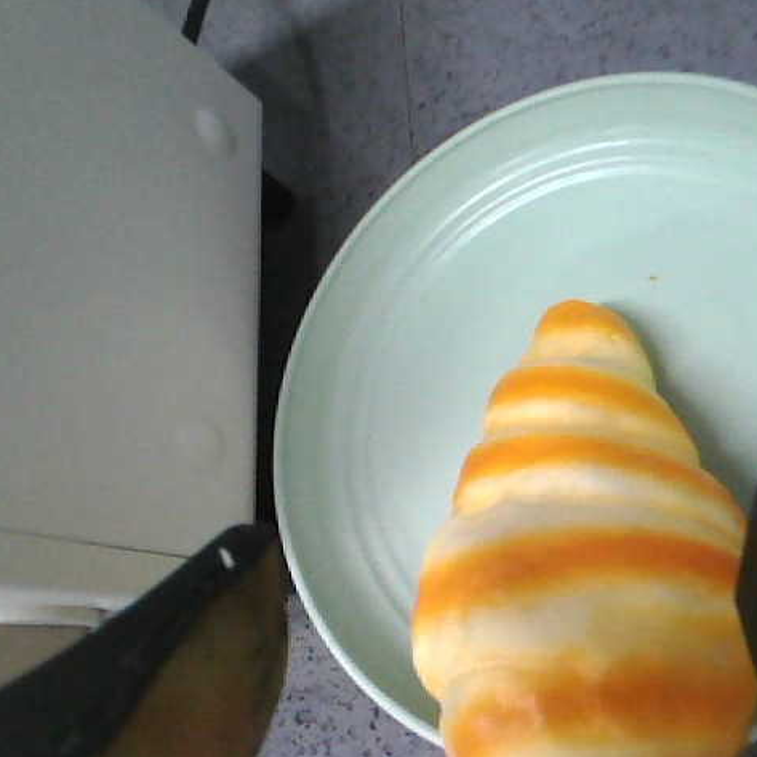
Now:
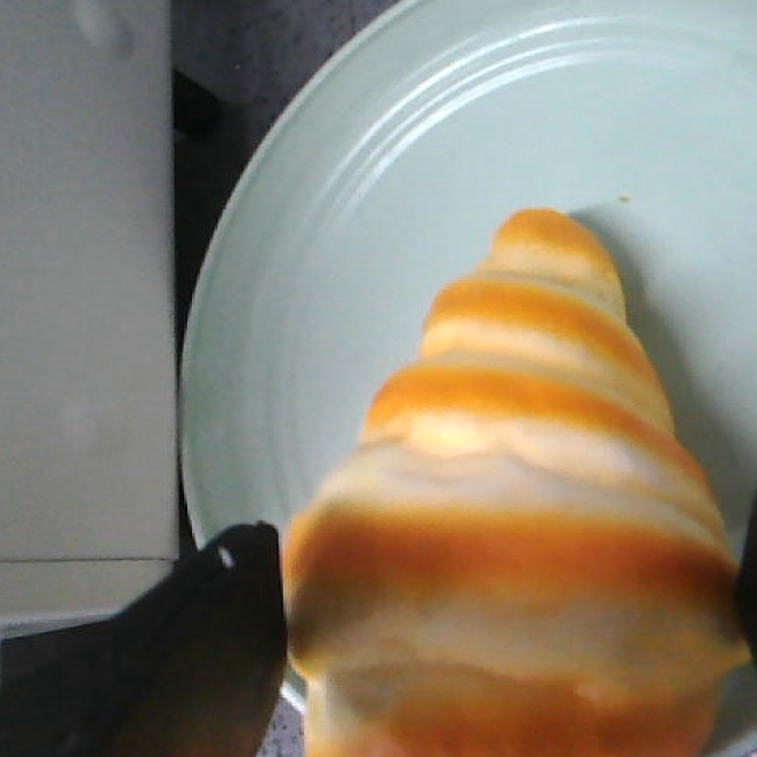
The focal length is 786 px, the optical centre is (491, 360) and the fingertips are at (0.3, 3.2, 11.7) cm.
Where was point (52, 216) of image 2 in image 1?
[169, 285]
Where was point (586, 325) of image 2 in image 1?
[619, 393]
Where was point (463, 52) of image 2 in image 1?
[513, 168]
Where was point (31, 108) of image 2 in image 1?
[158, 196]
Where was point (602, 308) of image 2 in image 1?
[631, 378]
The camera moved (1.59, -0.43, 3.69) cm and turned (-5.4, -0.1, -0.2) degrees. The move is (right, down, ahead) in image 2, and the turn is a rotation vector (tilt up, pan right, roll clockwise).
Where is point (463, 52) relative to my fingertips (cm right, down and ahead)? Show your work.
Match in image 1: (513, 168)
Lens distortion: small
With the camera's turn undone = (513, 168) rotated by (5.4, 0.1, 0.2) degrees = (516, 87)
Parallax in x = 516 - 463 = 53 px
Pixels from centre = 516 - 491 = 25 px
Depth = (focal length · move right - pixels from centre · move ahead) / parallax = (786 · 1.59 - 25 · 3.69) / 53 = (1249.74 - 92.25) / 53 = 1157.49 / 53 = 21.8 cm
Right of the camera = (x - centre x) · depth / focal length = (463 - 491) · 21.8 / 786 = -0.8 cm
Down from the camera = (y - centre y) · depth / focal length = (52 - 360) · 21.8 / 786 = -8.5 cm
From the fingertips = (right, down, depth) - fingertips = (-0.8, -8.5, 21.8) - (0.3, 3.2, 11.7) = (-1.1, -11.7, 10.1) cm
Would the fingertips close on that exact spot? no
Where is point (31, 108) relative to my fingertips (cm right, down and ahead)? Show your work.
Match in image 1: (158, 196)
Lens distortion: small
With the camera's turn undone = (158, 196) rotated by (5.4, 0.1, 0.2) degrees = (152, 116)
Parallax in x = 152 - 31 = 121 px
Pixels from centre = 152 - 491 = -339 px
Depth = (focal length · move right - pixels from centre · move ahead) / parallax = (786 · 1.59 - (-339) · 3.69) / 121 = (1249.74 - (-1250.91)) / 121 = 2500.65 / 121 = 20.7 cm
Right of the camera = (x - centre x) · depth / focal length = (31 - 491) · 20.7 / 786 = -12.1 cm
Down from the camera = (y - centre y) · depth / focal length = (108 - 360) · 20.7 / 786 = -6.6 cm
From the fingertips = (right, down, depth) - fingertips = (-12.1, -6.6, 20.7) - (0.3, 3.2, 11.7) = (-12.4, -9.8, 9.0) cm
Would the fingertips close on that exact spot? no
